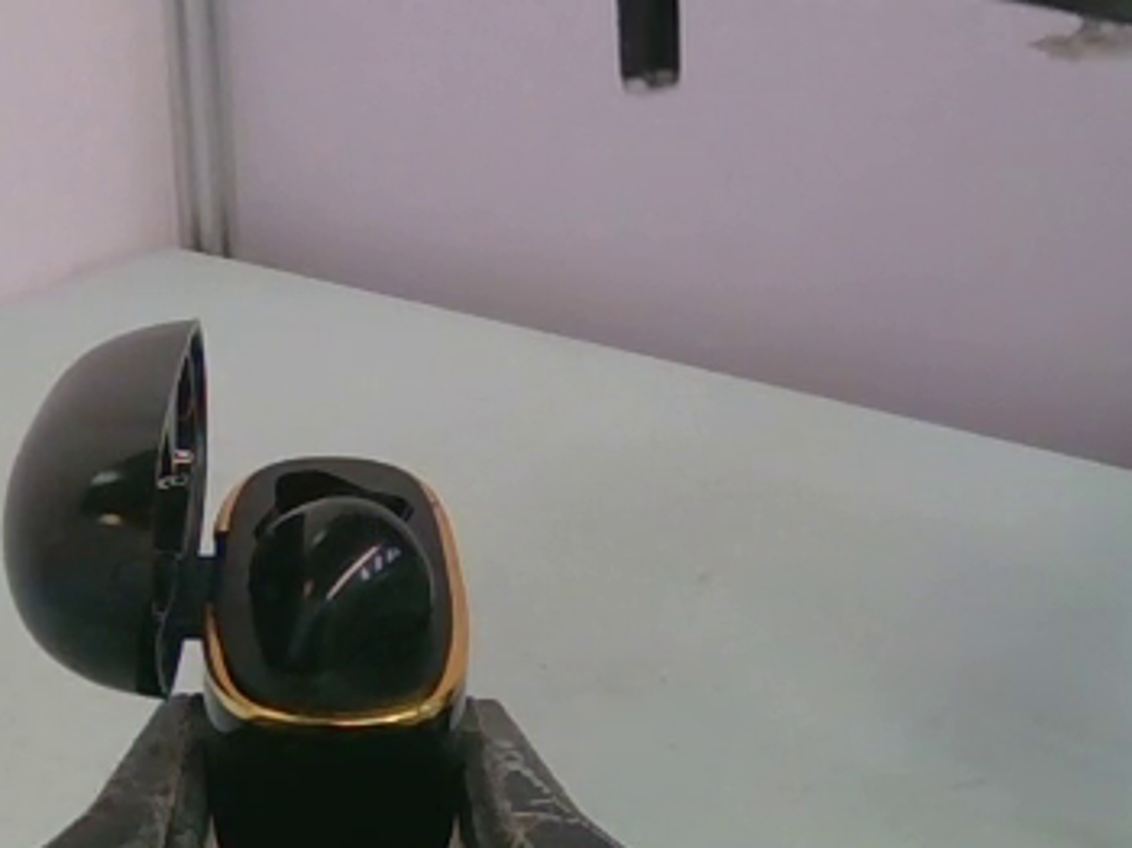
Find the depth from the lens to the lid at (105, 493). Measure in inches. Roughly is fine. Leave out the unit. 4
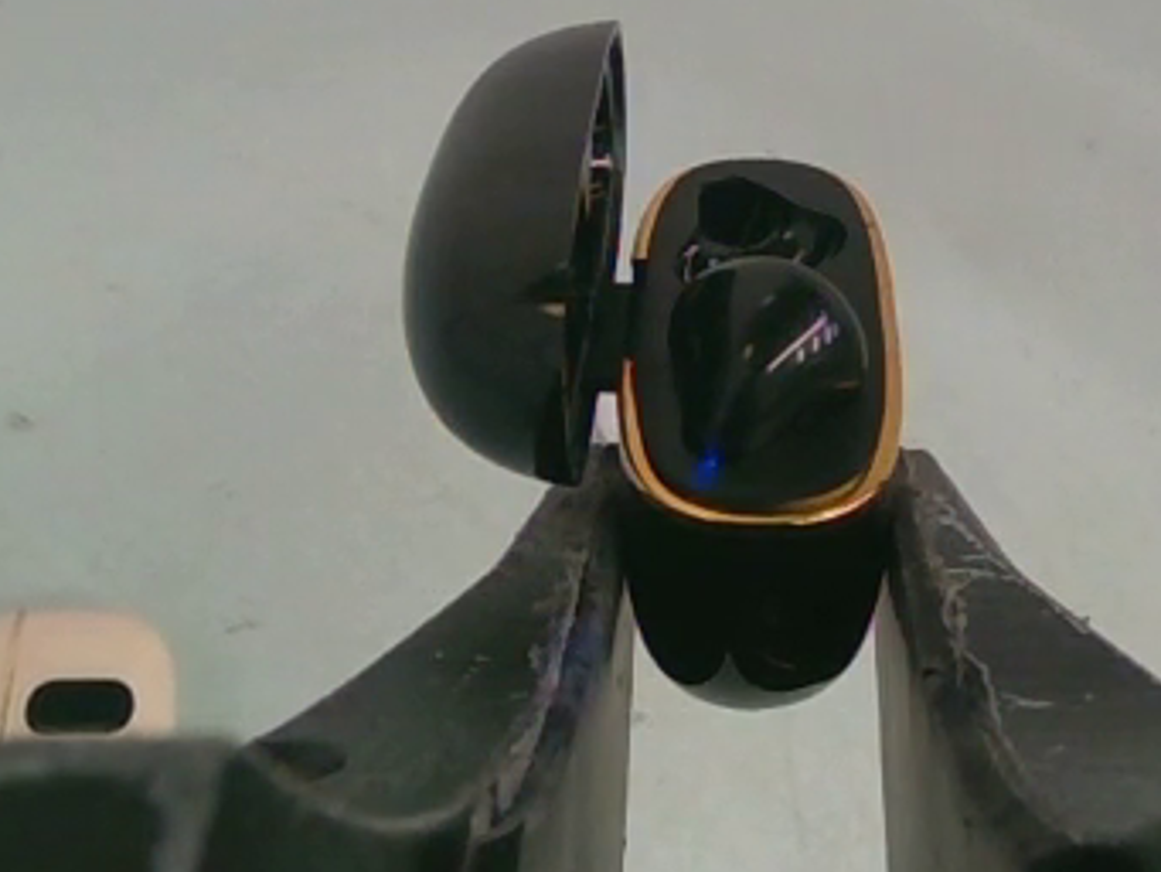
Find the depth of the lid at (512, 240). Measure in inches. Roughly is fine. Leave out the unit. 4
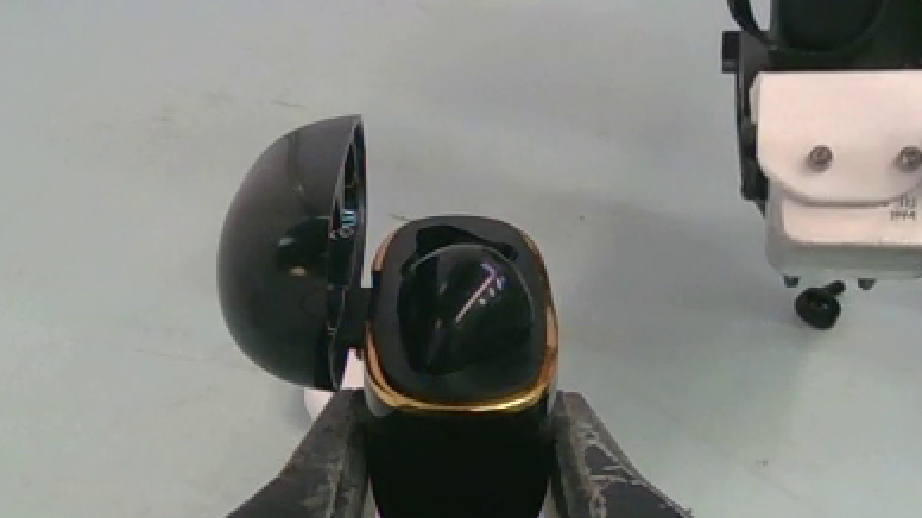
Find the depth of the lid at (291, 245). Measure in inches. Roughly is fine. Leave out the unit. 4
